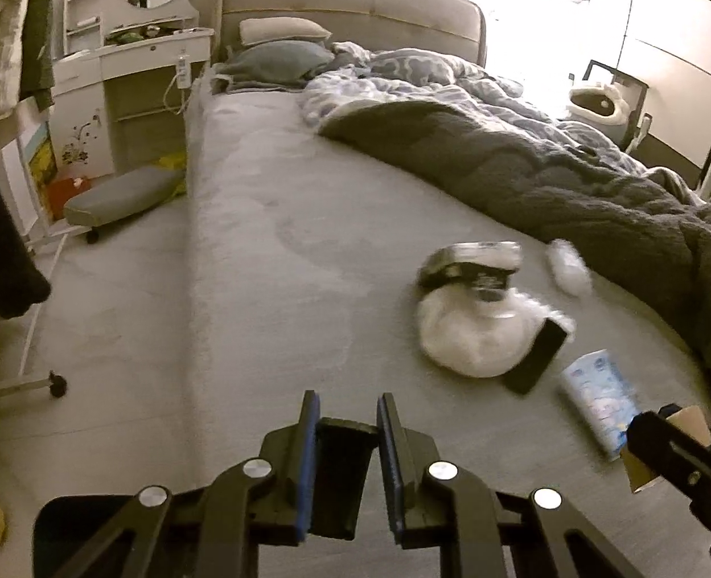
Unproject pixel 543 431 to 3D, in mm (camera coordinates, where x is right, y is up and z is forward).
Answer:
(119, -86, 182)

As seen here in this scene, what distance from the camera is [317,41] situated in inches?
43.74

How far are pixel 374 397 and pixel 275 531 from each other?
0.137 metres

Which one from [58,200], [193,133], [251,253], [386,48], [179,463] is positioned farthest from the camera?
[386,48]

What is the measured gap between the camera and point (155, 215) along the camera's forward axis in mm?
1133

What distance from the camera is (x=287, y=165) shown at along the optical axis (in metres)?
0.451

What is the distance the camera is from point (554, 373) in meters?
0.220

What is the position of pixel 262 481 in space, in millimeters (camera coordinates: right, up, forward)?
(-22, -45, 71)

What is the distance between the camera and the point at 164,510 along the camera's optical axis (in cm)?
5.7

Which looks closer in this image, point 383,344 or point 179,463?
point 383,344

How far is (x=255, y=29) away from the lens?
1072 millimetres

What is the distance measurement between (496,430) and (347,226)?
0.753 ft

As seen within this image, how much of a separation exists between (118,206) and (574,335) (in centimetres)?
132.1

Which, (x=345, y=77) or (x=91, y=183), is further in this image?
(x=91, y=183)

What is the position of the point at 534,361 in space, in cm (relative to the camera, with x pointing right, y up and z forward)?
(12.5, -4.9, 21.6)

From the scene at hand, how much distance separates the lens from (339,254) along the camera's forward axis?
301 millimetres

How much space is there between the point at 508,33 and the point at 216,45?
5.865 feet

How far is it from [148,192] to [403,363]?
1285mm

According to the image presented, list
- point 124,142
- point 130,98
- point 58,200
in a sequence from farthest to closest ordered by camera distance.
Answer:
point 124,142, point 130,98, point 58,200

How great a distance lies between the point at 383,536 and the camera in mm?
133

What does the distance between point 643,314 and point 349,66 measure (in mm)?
1141

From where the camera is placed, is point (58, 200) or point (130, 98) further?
point (130, 98)

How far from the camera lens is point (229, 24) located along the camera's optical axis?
1.145 metres
